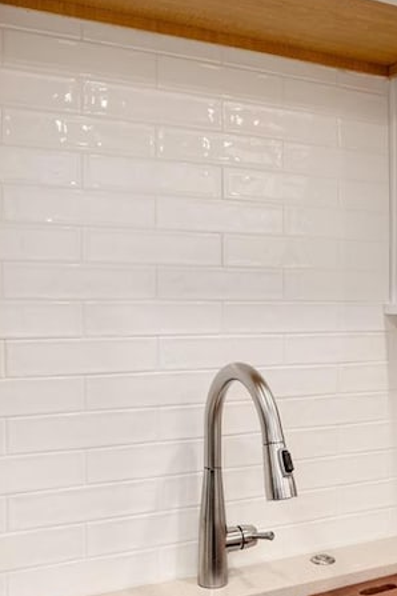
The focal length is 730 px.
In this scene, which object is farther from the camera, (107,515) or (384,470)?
(384,470)

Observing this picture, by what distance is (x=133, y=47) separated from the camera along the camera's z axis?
1.32 meters

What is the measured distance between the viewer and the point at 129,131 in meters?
1.31

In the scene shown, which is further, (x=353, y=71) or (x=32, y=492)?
(x=353, y=71)

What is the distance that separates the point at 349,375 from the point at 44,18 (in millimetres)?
875

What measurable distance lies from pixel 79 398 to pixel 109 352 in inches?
3.6

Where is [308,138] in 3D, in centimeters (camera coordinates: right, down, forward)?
(22, -32, 146)

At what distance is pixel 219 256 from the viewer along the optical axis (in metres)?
1.38

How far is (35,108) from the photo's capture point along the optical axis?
125 centimetres

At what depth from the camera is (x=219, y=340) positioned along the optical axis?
4.49ft

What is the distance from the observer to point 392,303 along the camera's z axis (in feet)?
5.01

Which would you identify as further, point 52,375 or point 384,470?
point 384,470

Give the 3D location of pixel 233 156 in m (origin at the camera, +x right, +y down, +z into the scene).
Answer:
(0.07, -0.27, 1.39)

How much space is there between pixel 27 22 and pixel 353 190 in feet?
2.29

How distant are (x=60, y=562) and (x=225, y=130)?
0.82 m

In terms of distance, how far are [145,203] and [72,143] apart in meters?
0.16

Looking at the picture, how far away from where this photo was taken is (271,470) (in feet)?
3.35

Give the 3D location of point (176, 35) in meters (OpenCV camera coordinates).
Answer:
(-0.04, -0.48, 1.35)

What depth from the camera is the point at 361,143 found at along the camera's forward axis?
1.52 metres

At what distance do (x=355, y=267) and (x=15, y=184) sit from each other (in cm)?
69

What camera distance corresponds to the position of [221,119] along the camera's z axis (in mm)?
1384
